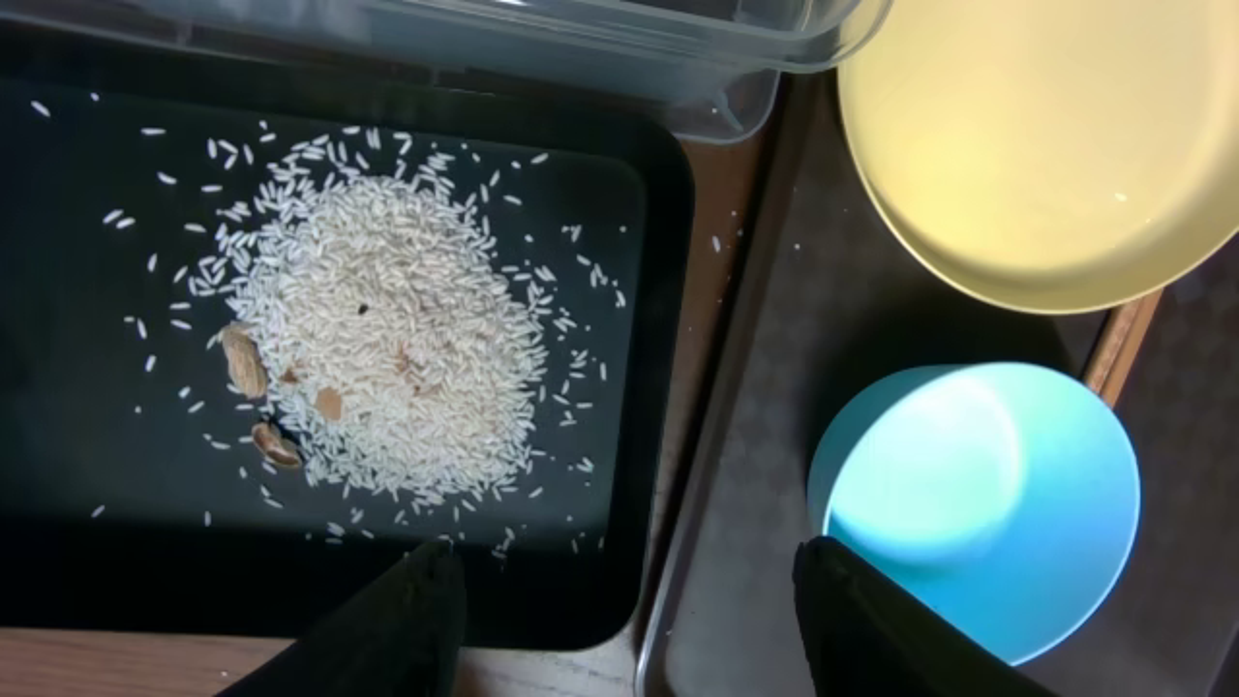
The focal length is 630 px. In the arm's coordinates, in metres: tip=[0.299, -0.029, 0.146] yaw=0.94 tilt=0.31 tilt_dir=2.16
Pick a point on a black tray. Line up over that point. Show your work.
Black tray: at (126, 570)
Where the gripper would land: (578, 371)
Offset right in the picture ≈ -0.174 m
Offset up in the picture ≈ -0.075 m
Picture right, in the arm's axes = (cos(yaw), sin(yaw)) = (cos(0.94), sin(0.94)) = (0.590, 0.808)
Picture up, in the arm's axes = (-sin(yaw), cos(yaw)) = (-0.808, 0.590)
Move = offset right × picture right + offset up × picture up = -0.174 × (0.590, 0.808) + (-0.075) × (-0.808, 0.590) = (-0.042, -0.185) m
Goal = tip + move = (0.299, -0.029) + (-0.042, -0.185) = (0.257, -0.214) m
Length of the move = √((-0.042)² + (-0.185)²) = 0.190 m
Lined up to begin with (within 0.02 m)? 0.190 ≥ 0.02, so no
